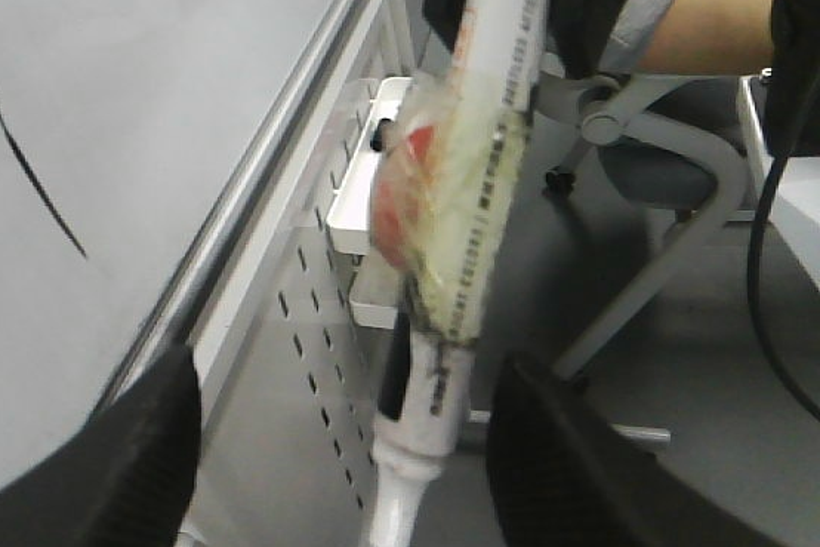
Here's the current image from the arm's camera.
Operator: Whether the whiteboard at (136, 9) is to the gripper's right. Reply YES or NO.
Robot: NO
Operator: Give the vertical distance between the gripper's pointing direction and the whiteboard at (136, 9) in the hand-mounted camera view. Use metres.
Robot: Up by 0.037 m
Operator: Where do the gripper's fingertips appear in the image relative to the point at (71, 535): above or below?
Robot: Above
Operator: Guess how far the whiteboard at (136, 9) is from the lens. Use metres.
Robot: 0.293 m
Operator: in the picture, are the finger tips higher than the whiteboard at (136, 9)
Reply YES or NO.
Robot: NO
